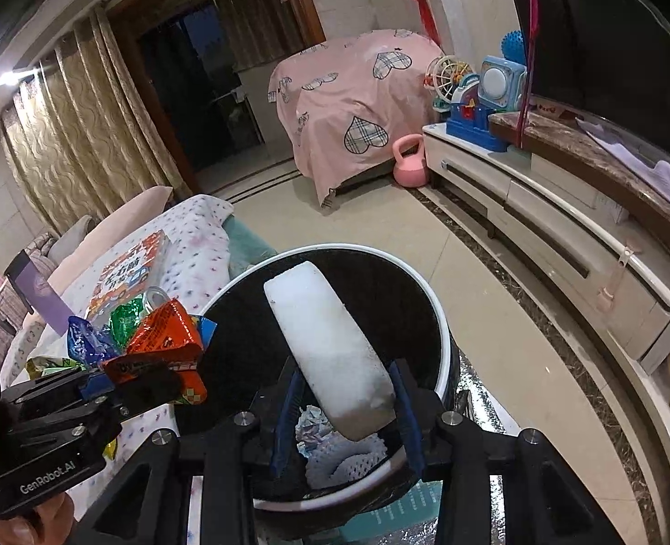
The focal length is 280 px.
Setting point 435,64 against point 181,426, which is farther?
point 435,64

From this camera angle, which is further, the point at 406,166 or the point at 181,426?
the point at 406,166

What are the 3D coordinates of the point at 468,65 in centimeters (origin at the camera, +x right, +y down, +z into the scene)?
(57.4, -92.5, 89.3)

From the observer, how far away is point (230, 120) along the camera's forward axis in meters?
2.95

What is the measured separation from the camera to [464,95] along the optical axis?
2.801ft

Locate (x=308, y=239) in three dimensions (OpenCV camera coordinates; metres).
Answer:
(-0.113, -0.143, 1.219)

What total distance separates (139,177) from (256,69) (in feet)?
6.30

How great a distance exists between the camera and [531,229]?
64.6cm

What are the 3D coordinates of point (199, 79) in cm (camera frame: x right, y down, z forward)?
(-161.0, -231.2, 248.6)

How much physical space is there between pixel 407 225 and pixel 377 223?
13.3 centimetres

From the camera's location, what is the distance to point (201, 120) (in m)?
2.81

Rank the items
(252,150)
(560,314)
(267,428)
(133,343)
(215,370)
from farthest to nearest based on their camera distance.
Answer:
1. (252,150)
2. (560,314)
3. (215,370)
4. (133,343)
5. (267,428)

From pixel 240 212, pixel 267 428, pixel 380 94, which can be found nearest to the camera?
pixel 267 428

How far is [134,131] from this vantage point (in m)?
1.53

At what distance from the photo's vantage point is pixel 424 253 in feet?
3.14

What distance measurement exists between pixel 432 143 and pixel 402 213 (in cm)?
34.3

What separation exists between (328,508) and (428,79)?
4.439ft

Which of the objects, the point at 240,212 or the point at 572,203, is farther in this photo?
the point at 240,212

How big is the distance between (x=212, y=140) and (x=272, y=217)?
2.34 meters

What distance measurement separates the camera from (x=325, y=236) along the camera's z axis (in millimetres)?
1203

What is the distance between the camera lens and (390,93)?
1069 mm

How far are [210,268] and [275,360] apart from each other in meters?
0.16

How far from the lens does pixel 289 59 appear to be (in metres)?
1.54
